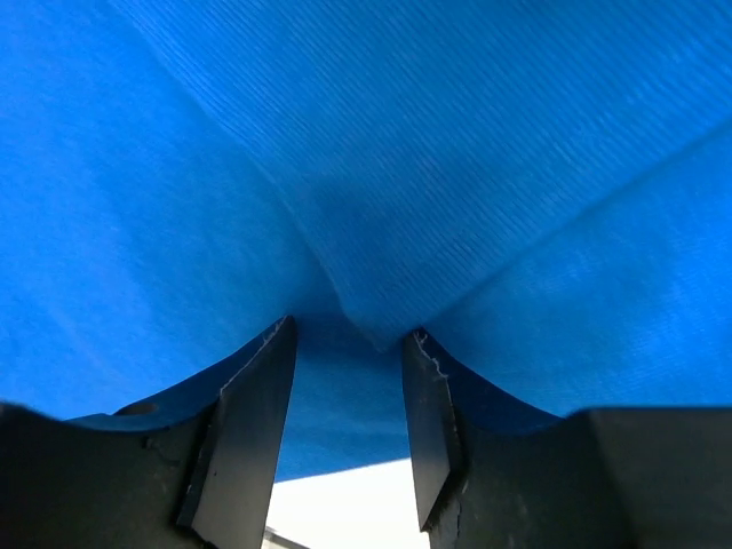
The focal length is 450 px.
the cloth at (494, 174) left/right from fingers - 4 cm right
